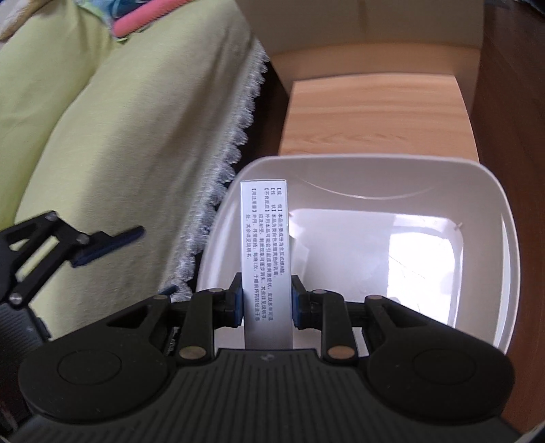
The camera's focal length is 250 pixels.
> Along the viewing direction, how far away is the spot at pixel x=145, y=256?
The depth is 36.1cm.
> So how far away from us is the white medicine box near x=266, y=245 in this picture?
Depth: 11.8cm.
> Is the distance from the camera to the spot at pixel x=304, y=405 greater than the distance to the spot at pixel x=245, y=149?
no
> distance camera the spot at pixel x=242, y=24
Estimated at 55.1cm.
